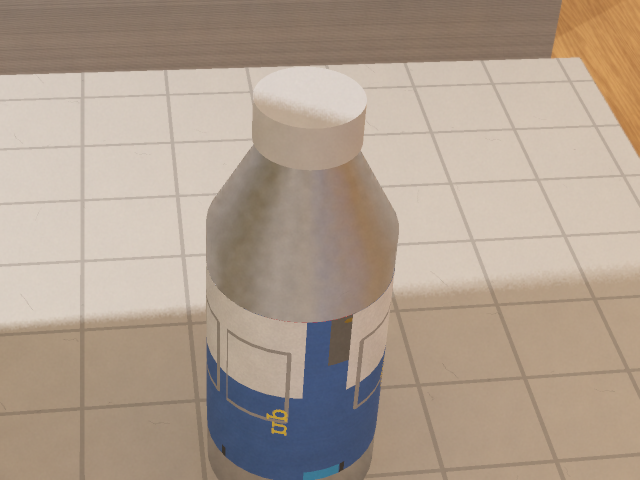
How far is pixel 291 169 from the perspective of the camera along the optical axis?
325 mm

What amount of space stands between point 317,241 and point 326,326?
0.088 feet

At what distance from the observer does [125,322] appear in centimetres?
45.4

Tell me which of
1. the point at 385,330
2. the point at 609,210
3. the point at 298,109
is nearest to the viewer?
the point at 298,109

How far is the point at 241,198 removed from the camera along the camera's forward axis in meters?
0.34

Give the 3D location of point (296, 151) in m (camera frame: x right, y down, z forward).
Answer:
(-0.006, -0.023, 0.319)

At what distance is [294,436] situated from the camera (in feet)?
1.21

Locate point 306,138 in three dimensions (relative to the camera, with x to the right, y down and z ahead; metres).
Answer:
(-0.003, -0.026, 0.316)

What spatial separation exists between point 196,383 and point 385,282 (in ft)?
0.36

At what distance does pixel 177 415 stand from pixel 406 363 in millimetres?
85

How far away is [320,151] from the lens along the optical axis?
319 mm

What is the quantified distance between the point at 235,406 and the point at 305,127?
0.10 m

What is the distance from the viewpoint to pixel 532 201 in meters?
0.53

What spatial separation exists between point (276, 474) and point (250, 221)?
9.0 centimetres

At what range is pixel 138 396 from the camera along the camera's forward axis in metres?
0.43

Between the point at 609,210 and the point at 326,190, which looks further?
the point at 609,210

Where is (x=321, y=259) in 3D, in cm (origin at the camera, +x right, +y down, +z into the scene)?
(0.0, 0.5, 33.0)

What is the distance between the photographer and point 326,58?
67.7cm

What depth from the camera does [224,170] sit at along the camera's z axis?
1.741ft

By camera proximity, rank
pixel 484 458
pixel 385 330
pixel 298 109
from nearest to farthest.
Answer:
pixel 298 109 → pixel 385 330 → pixel 484 458

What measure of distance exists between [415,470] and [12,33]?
0.35 metres

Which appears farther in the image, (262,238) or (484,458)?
(484,458)
